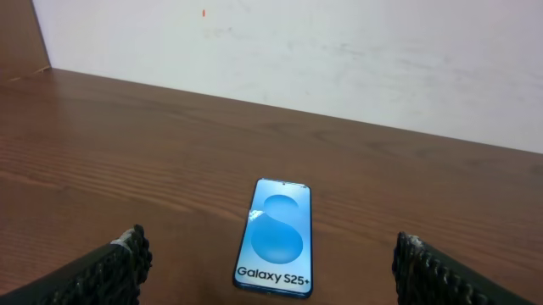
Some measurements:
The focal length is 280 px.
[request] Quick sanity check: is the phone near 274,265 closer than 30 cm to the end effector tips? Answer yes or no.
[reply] Yes
